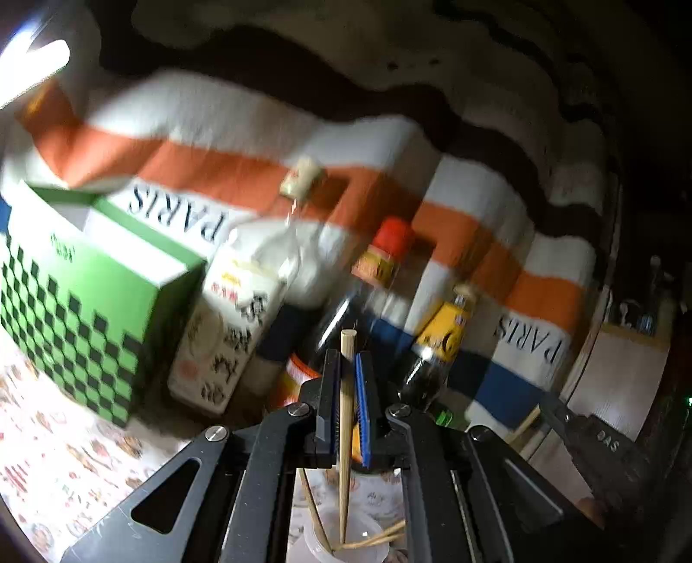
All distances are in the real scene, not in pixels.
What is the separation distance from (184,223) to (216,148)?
0.090m

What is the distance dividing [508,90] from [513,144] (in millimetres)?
103

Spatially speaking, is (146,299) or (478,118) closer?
(146,299)

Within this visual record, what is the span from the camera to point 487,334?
0.339 m

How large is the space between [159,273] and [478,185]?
31.2 centimetres

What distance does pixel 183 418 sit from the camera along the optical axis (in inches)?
7.53

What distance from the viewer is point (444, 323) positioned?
26.4 cm

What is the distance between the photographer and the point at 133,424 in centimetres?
15.3

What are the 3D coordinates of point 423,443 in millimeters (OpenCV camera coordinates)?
(23, 44, 64)

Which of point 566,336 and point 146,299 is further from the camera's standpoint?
point 566,336

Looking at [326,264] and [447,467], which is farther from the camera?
[326,264]

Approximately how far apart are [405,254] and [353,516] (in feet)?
1.025

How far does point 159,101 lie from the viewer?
0.464 feet

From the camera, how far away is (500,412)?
0.896 ft

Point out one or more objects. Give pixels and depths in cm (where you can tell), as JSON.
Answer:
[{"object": "striped towel", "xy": [389, 142], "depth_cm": 22.8}, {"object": "red-capped dark bottle", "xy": [372, 276], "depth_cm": 23.2}, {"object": "yellow-labelled bottle", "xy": [446, 334], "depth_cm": 25.8}, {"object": "wooden chopstick", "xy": [345, 433], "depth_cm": 12.2}, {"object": "white-labelled bottle", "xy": [234, 329], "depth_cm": 19.6}, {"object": "clear plastic cup", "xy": [346, 548]}]

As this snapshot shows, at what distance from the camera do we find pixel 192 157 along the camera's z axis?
20.4 cm

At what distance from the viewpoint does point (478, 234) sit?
26.4 cm

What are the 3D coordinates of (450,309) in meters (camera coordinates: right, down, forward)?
(0.113, 0.022, 0.266)
